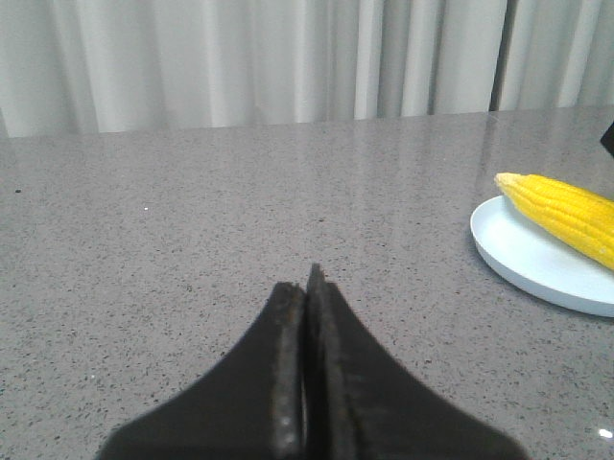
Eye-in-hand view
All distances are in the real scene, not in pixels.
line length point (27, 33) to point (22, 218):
32.9 centimetres
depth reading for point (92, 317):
35.1 centimetres
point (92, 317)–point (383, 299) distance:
21.9 centimetres
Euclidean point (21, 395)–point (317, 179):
37.1 centimetres
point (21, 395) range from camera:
28.8 centimetres
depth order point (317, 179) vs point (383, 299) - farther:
point (317, 179)
